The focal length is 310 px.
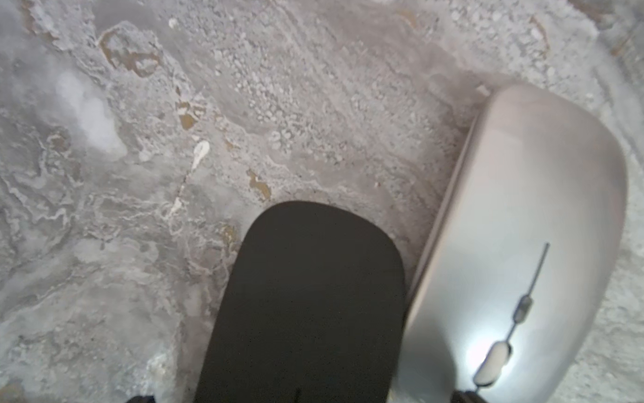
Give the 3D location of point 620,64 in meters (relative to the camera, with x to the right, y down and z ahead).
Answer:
(0.109, -0.046, 0.126)

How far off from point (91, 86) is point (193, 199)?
4.9 centimetres

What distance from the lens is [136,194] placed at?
4.02 inches

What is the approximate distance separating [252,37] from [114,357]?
11.2 cm

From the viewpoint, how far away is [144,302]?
10.0 cm

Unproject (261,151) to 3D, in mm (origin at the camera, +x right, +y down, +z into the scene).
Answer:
(-21, -16, 108)

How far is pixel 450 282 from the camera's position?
93 mm

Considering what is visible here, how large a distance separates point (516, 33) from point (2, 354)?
20.5cm

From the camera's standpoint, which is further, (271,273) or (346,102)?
(346,102)

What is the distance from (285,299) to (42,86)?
0.10m

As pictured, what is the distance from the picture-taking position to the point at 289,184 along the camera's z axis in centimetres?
10.8

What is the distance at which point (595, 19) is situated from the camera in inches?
4.97

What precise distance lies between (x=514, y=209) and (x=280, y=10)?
0.319 feet

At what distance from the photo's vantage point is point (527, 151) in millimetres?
101

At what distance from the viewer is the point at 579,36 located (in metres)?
0.12

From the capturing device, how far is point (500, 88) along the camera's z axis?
0.12 meters

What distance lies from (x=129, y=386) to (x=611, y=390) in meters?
0.17

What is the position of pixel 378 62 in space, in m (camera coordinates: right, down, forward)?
(0.019, -0.045, 0.115)

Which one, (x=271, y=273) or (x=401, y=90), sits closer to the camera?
(x=271, y=273)

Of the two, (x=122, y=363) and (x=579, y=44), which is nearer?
(x=122, y=363)

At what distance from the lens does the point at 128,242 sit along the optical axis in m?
0.10
